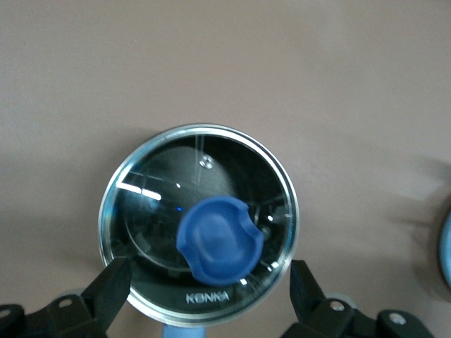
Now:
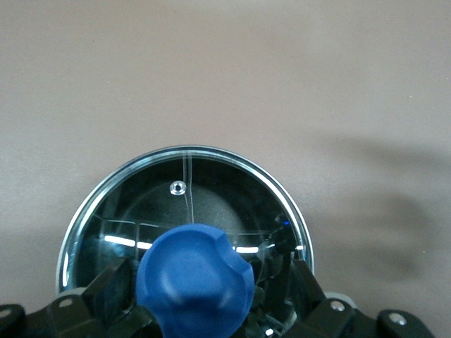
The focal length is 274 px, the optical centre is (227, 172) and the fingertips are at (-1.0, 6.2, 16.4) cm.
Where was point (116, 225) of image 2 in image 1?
[142, 179]
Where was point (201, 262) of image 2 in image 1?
[225, 226]
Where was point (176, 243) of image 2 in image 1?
[209, 209]
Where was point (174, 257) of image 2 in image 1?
[206, 219]
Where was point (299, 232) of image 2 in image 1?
[290, 209]
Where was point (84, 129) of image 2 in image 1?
[107, 83]
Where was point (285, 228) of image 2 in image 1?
[277, 203]
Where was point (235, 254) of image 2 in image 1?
[250, 223]
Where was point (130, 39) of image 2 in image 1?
out of view
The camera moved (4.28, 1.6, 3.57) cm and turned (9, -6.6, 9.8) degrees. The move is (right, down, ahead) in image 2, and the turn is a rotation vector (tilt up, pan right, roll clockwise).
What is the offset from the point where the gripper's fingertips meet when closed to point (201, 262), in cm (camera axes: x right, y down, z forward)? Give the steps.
Match in image 1: (225, 226)
Lens distortion: small
Without the rotation = (225, 226) rotated by (-9, 6.6, -9.8) degrees = (271, 270)
Disparity in x = 271 - 201 = 70 px
Pixels from centre = 271 - 227 = 44 px
Depth = (focal length * move right - pixels from centre * move ahead) / disparity = (274 * 4.28 - 44 * 3.57) / 70 = (1172.72 - 157.08) / 70 = 1015.64 / 70 = 14.5 cm
Right of the camera = (x - centre x) * depth / focal length = (201 - 227) * 14.5 / 274 = -1.4 cm
Down from the camera = (y - centre y) * depth / focal length = (262 - 172) * 14.5 / 274 = 4.8 cm
Offset = (right, down, depth) - fingertips = (-1.4, 4.8, 14.5) - (-1.0, 6.2, 16.4) = (-0.4, -1.4, -1.9) cm
If I closed now, would that point be between the fingertips? maybe
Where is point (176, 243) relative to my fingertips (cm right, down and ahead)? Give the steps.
Match in image 1: (209, 209)
Lens distortion: small
Without the rotation = (209, 209) rotated by (-9, 6.6, -9.8) degrees = (251, 254)
Disparity in x = 251 - 176 = 75 px
Pixels from centre = 251 - 227 = 24 px
Depth = (focal length * move right - pixels from centre * move ahead) / disparity = (274 * 4.28 - 24 * 3.57) / 75 = (1172.72 - 85.68) / 75 = 1087.04 / 75 = 14.5 cm
Right of the camera = (x - centre x) * depth / focal length = (176 - 227) * 14.5 / 274 = -2.7 cm
Down from the camera = (y - centre y) * depth / focal length = (243 - 172) * 14.5 / 274 = 3.8 cm
Offset = (right, down, depth) - fingertips = (-2.7, 3.8, 14.5) - (-1.0, 6.2, 16.4) = (-1.7, -2.4, -1.9) cm
If I closed now, would that point be between the fingertips? no
